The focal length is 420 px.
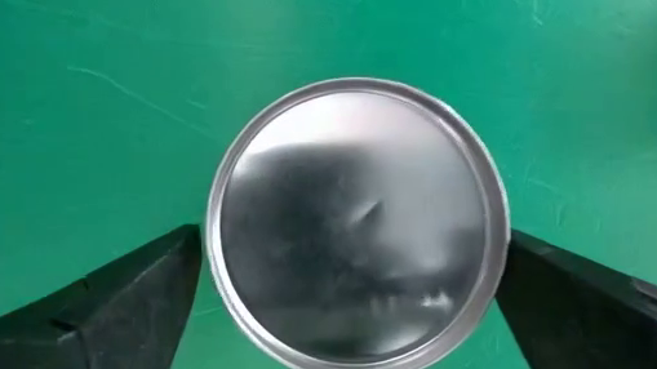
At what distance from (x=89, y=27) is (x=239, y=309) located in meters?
0.155

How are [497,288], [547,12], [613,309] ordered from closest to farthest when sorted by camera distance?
[613,309] < [497,288] < [547,12]

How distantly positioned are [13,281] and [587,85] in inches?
10.86

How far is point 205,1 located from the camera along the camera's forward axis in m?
0.187

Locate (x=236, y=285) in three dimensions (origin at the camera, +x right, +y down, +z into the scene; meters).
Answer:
(-0.022, 0.024, 0.101)

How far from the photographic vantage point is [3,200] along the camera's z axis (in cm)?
17.7

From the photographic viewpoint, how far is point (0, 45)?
0.179 m

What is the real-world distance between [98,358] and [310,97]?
7.0cm

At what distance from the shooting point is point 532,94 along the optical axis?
0.652ft

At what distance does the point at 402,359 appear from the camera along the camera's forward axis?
3.89 inches

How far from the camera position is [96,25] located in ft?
0.600

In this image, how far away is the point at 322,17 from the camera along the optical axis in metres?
0.191

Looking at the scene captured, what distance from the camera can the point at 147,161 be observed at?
183 mm

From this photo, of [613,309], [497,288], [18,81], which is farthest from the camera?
[18,81]

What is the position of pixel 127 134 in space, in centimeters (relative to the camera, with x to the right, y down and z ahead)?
(-8.9, -2.2, 18.3)

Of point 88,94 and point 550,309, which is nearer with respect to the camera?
point 550,309

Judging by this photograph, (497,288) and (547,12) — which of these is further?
(547,12)

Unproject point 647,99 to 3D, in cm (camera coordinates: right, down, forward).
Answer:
(15.2, -4.0, 20.5)

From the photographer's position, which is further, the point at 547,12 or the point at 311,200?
the point at 547,12

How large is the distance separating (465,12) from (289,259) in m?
0.155

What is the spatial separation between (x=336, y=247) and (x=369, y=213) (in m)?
0.011

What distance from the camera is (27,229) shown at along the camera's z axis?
17.8cm

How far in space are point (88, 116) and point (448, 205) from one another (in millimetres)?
160
